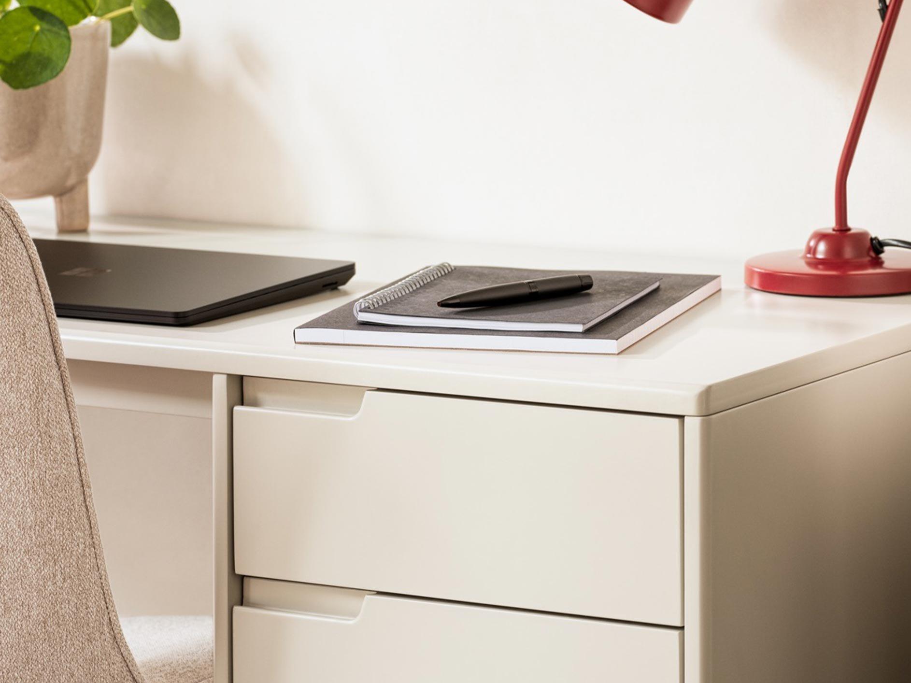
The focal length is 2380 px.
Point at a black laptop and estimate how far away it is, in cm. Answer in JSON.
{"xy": [175, 282], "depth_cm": 223.7}
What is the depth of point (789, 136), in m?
2.403
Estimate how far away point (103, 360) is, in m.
2.068
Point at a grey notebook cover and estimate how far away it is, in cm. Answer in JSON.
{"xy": [561, 342], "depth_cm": 195.1}
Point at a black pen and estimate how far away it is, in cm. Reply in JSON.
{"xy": [520, 291], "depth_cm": 206.5}
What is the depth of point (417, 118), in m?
2.591
